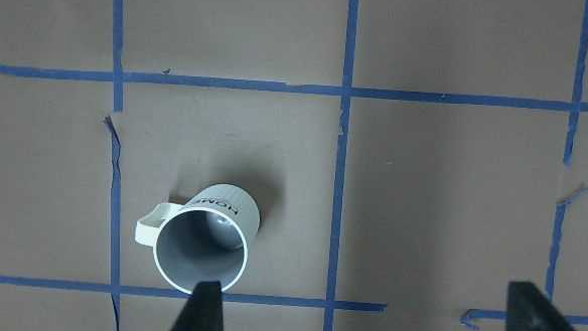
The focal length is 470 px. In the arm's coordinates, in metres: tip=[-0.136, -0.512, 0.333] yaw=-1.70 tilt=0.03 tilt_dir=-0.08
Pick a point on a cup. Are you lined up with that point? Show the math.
Cup: at (199, 239)
Where the gripper would land: (339, 153)
Offset right in the image ~ -0.151 m
Offset up in the image ~ -0.088 m
Image right, in the arm's axes = (cos(yaw), sin(yaw)) = (cos(-1.70), sin(-1.70)) = (-0.129, -0.992)
Image up, in the arm's axes = (-sin(yaw), cos(yaw)) = (0.992, -0.129)
Move = offset right * image right + offset up * image up = -0.151 * (-0.129, -0.992) + (-0.088) * (0.992, -0.129) = (-0.068, 0.161) m
Target = tip + move = (-0.136, -0.512) + (-0.068, 0.161) = (-0.204, -0.351) m
Distance to move = sqrt((-0.068)**2 + 0.161**2) = 0.175 m
Lined up (within 0.02 m)? 0.175 >= 0.02, so no
